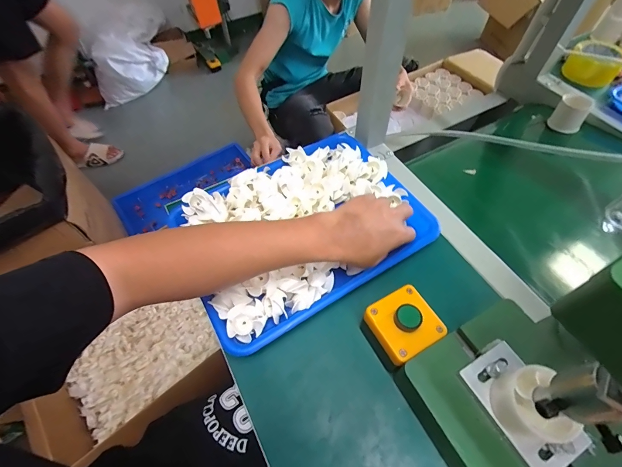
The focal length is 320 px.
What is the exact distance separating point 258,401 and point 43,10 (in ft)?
5.443

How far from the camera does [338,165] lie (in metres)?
0.486

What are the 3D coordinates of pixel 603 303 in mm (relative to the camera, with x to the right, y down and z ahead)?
(111, 26, 119)

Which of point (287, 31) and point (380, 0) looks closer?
point (380, 0)

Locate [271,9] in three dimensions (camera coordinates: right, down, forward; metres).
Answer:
(-0.119, -0.685, 0.963)

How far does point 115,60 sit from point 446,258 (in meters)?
1.906

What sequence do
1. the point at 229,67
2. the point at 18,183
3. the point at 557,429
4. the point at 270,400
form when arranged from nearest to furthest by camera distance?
1. the point at 557,429
2. the point at 270,400
3. the point at 18,183
4. the point at 229,67

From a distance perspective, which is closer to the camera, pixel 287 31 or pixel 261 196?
pixel 261 196

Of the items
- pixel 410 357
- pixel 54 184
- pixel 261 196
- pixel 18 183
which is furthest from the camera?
pixel 18 183

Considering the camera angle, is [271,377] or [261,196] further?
[261,196]

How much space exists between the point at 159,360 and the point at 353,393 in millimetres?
774

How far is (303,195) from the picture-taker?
1.563 feet

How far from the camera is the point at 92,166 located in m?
1.540

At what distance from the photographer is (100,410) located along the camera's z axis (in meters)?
0.808

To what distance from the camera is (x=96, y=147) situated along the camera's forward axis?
59.56 inches

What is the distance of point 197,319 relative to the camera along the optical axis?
101.2 centimetres

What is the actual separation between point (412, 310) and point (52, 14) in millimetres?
1756

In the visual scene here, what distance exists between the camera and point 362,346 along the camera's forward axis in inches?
15.32

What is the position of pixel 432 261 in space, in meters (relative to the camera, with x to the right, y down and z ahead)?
(0.173, 0.040, 0.451)

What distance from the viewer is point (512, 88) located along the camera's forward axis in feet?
2.431

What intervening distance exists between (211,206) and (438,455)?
0.401 metres

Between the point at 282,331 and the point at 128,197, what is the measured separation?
51.84 inches

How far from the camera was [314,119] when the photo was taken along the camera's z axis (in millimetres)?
1041
